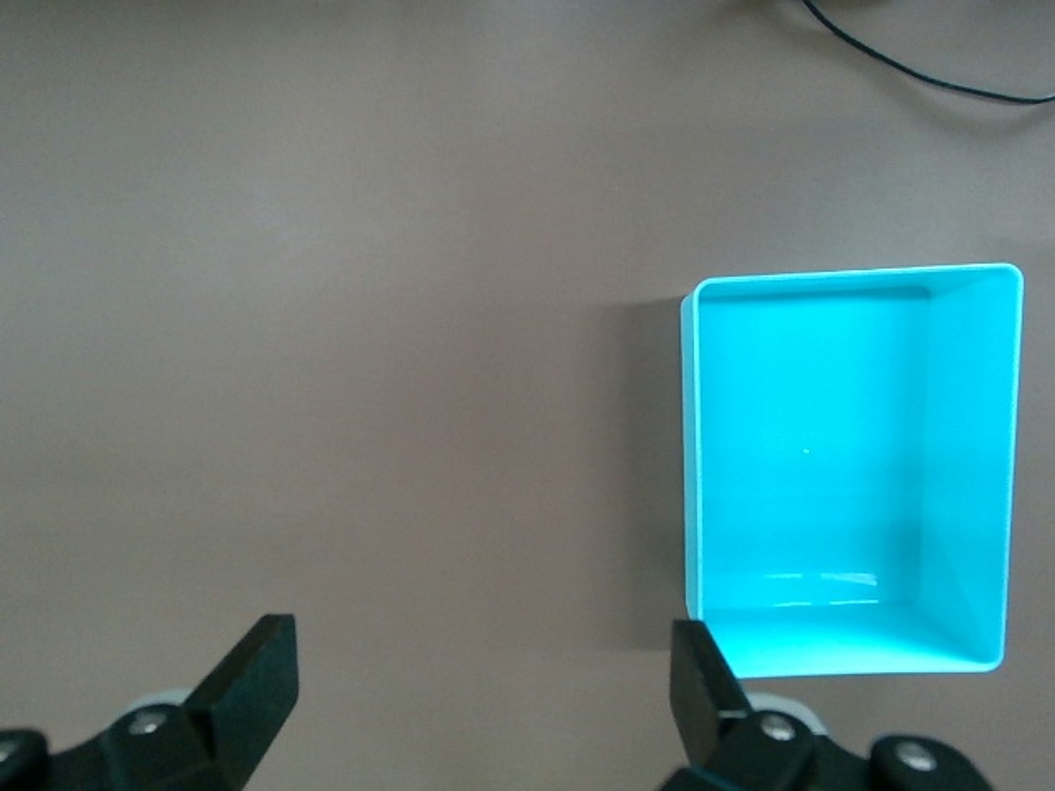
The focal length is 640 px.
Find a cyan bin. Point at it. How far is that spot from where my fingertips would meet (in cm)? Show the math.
Where the fingertips would meet: pixel (489, 630), depth ≈ 16.4 cm
Cyan bin: pixel (851, 396), depth ≈ 57.6 cm
Forward = object depth - fingertip depth = 57.6 - 16.4 = 41.2 cm
Right of the fingertips ≈ 30.1 cm
Down from the fingertips ≈ -6.1 cm
Distance = √(forward² + right² + down²) = √(41.2² + 30.1² + (-6.1)²) = 51.4 cm
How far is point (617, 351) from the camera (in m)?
0.58
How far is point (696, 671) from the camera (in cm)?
12.4
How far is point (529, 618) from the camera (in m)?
0.62
